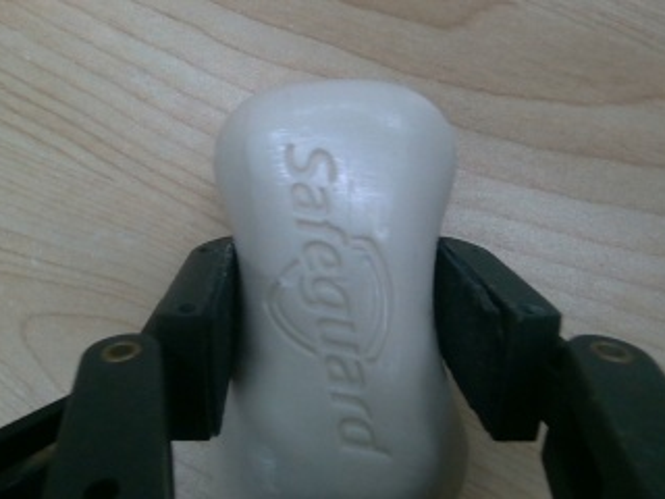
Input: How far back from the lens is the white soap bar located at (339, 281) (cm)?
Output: 7.7cm.
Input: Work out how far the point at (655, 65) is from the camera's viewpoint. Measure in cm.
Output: 11.6cm.
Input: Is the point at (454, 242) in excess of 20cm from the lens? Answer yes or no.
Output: No.
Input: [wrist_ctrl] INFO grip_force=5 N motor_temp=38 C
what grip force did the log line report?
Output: 5 N
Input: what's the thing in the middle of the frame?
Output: It's a white bar of soap with Safeguard molded into it.
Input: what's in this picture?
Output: A white bar of Safeguard soap sits between two black gripper fingers over a light wood-grain surface.
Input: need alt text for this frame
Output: Robot gripper closed around a white Safeguard soap bar on a wood-grain surface.
